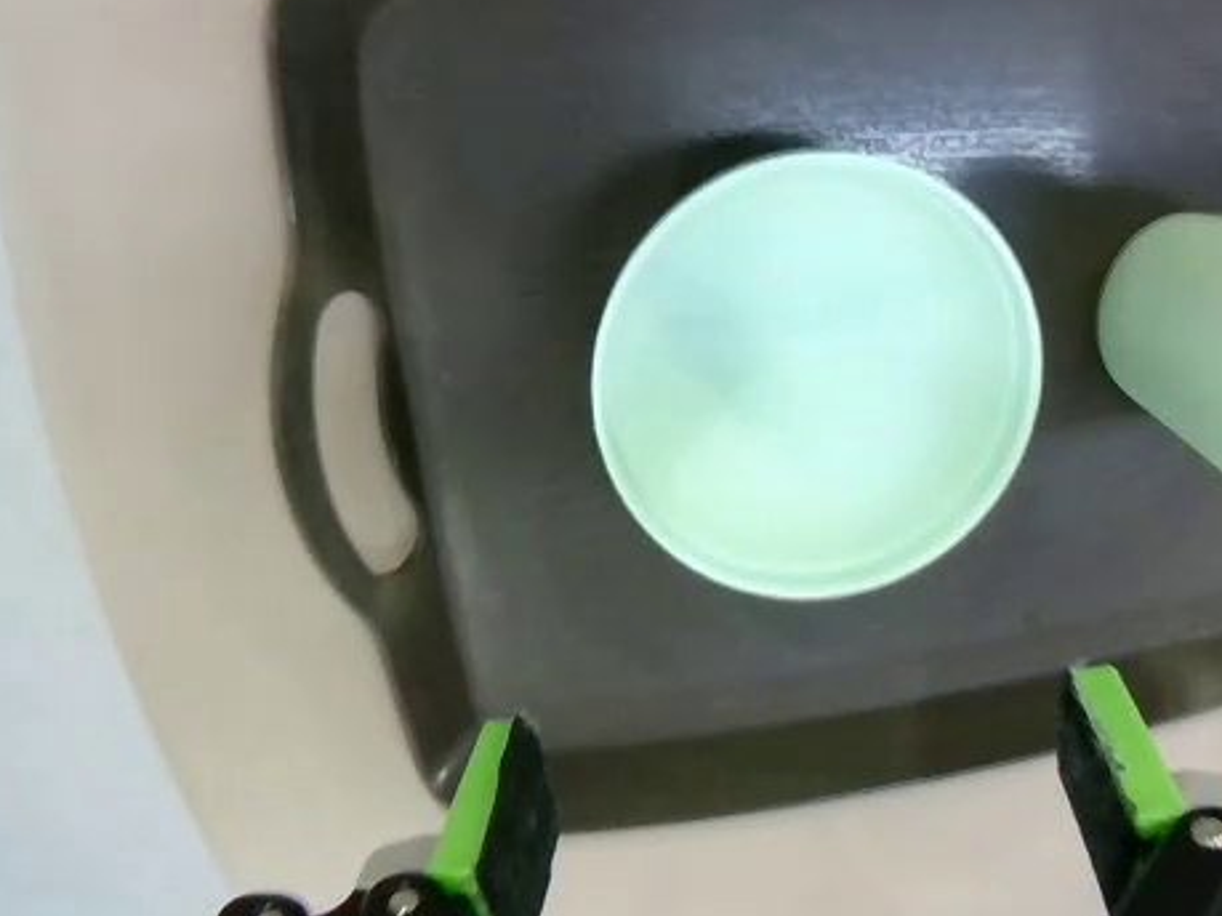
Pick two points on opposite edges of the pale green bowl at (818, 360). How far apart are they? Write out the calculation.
Real size ≈ 12.6 cm
Opposite edges: (817, 153), (817, 597)
Size in the image = 597 - 153 = 444 px
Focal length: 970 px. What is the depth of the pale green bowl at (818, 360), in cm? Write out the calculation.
Depth = focal length * real size / size in the image = 970 * 12.6 / 444 = 27.5 cm
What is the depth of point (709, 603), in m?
0.325
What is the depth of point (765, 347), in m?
0.289
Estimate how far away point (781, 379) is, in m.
0.292
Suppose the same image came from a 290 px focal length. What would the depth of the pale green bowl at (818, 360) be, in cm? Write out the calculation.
Depth = focal length * real size / size in the image = 290 * 12.6 / 444 = 8.2 cm
